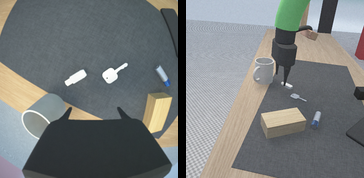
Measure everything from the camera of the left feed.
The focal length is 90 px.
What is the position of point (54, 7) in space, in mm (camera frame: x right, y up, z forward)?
(-85, 195, 152)

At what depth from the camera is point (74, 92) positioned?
213mm

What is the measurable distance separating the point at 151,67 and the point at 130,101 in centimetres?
10.1

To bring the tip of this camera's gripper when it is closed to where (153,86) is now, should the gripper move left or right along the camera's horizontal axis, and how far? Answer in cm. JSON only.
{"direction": "right", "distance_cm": 15.5}

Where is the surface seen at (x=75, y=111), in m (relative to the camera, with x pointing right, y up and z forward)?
(-0.034, -0.056, 0.229)

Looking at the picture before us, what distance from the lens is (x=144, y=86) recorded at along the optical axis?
0.200 metres

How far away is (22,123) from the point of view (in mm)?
1075

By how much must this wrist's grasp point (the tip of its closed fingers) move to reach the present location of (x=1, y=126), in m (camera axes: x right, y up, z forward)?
(-1.834, -0.735, 1.036)

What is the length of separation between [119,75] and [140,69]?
5.4 centimetres

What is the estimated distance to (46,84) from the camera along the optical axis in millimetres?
211

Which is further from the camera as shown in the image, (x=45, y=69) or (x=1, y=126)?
(x=1, y=126)

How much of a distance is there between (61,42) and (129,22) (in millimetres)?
160

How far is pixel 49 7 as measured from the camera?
15.1cm

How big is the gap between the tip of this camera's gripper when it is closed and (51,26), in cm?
20.3

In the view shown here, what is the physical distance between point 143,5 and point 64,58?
243 millimetres

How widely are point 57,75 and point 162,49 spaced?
26.9cm

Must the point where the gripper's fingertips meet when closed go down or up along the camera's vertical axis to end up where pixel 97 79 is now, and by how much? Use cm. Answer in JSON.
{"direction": "up", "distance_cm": 5.4}

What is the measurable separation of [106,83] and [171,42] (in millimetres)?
220

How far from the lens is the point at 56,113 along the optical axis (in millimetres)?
173

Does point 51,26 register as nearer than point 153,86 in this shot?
Yes

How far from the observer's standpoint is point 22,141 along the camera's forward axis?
1.227 m

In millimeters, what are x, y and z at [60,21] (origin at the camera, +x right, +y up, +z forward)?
(-66, 151, 165)

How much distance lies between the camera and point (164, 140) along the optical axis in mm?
264

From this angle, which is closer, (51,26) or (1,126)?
(51,26)

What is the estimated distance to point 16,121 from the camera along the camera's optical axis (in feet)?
3.548
